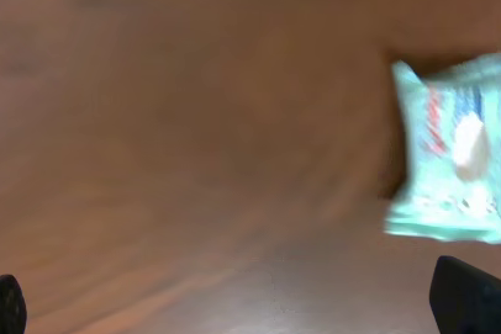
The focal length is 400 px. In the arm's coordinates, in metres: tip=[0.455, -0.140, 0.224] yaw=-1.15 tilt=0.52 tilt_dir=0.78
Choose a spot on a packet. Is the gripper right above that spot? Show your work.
Packet: pixel (448, 205)
Spot straight below the gripper: (273, 213)
Gap right in the picture ≈ 0.124 m
Gap up in the picture ≈ 0.010 m
Picture right, in the arm's axes = (cos(yaw), sin(yaw)) = (cos(-1.15), sin(-1.15)) = (0.408, -0.913)
Picture up, in the arm's axes = (-sin(yaw), cos(yaw)) = (0.913, 0.408)
Move = gap right * picture right + gap up * picture up = 0.124 * (0.408, -0.913) + 0.010 * (0.913, 0.408) = (0.060, -0.109) m
New position = tip + move = (0.455, -0.140) + (0.060, -0.109) = (0.515, -0.249) m
Distance to move = sqrt(0.060^2 + (-0.109)^2) = 0.124 m
Lined up (within 0.02 m)? 0.124 >= 0.02, so no
